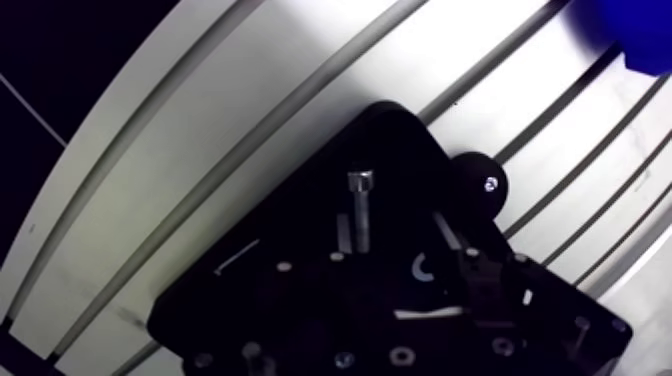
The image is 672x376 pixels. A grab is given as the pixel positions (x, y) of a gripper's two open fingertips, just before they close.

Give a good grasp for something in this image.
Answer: [[325, 178], [393, 175]]

